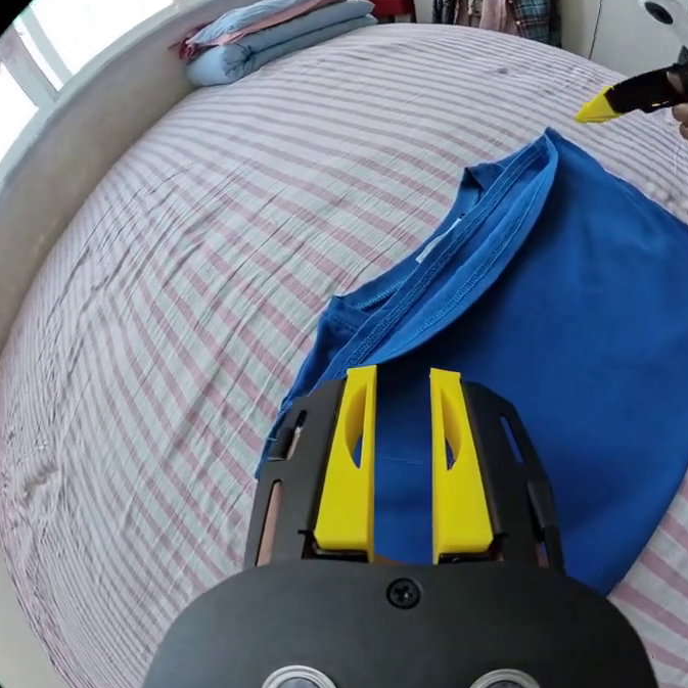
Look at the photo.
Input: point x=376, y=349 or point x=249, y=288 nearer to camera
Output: point x=376, y=349
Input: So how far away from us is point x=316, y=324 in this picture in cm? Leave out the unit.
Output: 28.2
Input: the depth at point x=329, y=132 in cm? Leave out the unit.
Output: 39.7
